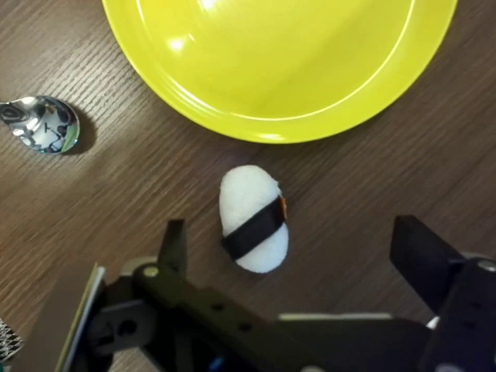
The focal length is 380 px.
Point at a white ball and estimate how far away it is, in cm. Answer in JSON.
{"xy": [248, 195], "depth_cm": 18.7}
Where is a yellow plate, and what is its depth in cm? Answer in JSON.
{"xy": [277, 128], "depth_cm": 20.1}
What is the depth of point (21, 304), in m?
0.22
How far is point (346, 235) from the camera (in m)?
0.22
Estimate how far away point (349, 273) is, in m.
0.22
